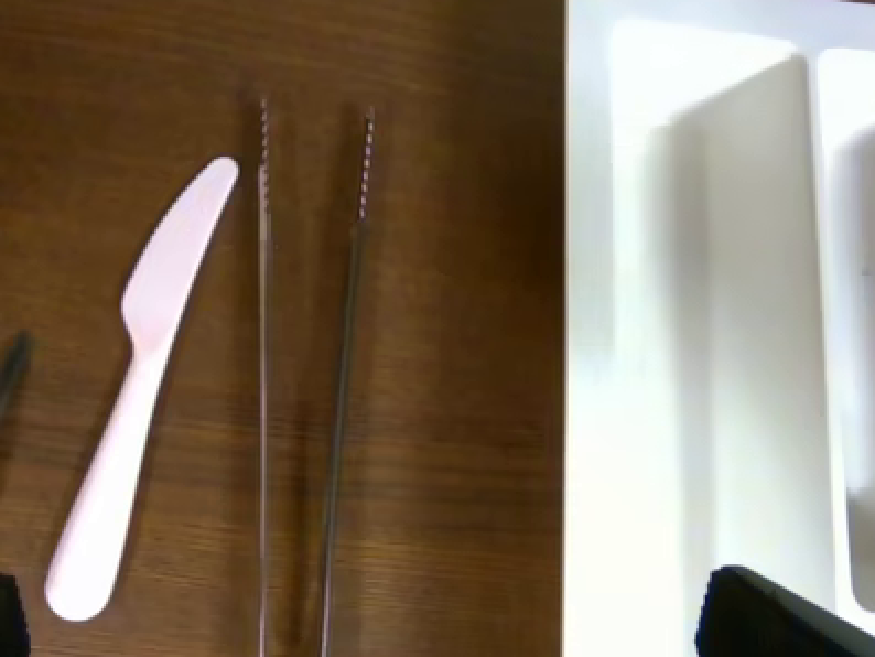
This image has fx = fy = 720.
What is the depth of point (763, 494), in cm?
25.2
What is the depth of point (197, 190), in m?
0.271
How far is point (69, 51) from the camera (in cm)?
27.7
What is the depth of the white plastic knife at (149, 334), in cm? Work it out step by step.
True size ≈ 16.3 cm
Endpoints: (65, 619), (197, 177)
Apparent size = sqrt((197 - 65)^2 + (619 - 177)^2) = 461 px
Distance from the camera = focal length * true size / apparent size = 720 * 16.3 / 461 = 25.5 cm
